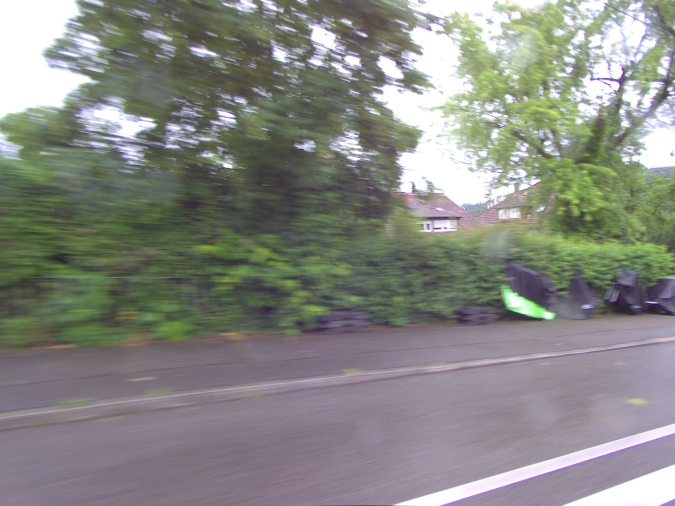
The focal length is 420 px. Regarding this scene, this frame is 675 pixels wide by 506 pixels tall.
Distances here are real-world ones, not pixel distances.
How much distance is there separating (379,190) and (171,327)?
431 centimetres

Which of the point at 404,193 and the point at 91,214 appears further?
the point at 404,193

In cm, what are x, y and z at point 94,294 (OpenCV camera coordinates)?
(-321, 53, 577)

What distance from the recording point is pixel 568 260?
30.8ft

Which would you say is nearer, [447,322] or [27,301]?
[27,301]

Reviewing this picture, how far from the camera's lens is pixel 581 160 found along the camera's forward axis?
1399cm

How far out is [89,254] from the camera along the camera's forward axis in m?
6.02

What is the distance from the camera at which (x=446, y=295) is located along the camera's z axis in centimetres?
820

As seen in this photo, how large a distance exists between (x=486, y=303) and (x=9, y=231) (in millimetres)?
7956

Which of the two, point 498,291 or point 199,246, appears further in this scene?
point 498,291

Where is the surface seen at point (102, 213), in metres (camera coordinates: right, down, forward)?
(-3.26, -0.53, 6.06)

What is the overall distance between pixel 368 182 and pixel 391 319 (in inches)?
98.0

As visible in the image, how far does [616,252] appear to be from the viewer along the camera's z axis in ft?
33.5

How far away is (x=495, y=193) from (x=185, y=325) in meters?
17.5

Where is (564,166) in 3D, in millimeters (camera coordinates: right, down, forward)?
(7349, -2679, 12950)

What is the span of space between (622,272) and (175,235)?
10.3 meters

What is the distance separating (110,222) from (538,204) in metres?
15.0

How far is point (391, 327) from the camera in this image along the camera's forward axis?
24.7ft

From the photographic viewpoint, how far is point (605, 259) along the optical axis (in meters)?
9.93

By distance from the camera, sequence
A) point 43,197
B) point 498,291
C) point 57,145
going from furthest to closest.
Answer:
point 498,291, point 57,145, point 43,197

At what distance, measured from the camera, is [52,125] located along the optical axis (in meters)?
6.27

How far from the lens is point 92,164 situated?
603 centimetres

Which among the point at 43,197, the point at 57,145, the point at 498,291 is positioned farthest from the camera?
the point at 498,291
